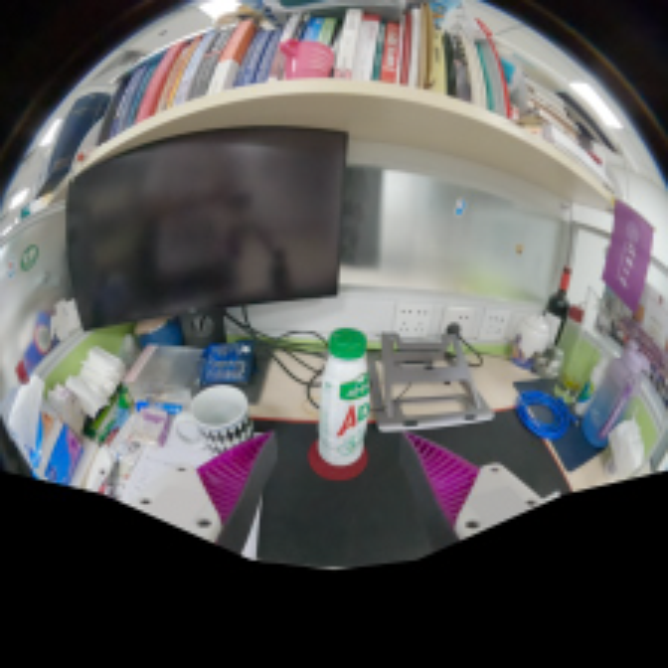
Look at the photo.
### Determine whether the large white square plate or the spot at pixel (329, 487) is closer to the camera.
Not in this picture.

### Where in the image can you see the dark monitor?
(204, 216)

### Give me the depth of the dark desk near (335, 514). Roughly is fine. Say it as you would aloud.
Twenty-seven centimetres.

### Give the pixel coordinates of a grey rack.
(424, 377)

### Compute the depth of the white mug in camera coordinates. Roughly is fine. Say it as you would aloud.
Thirty-four centimetres.

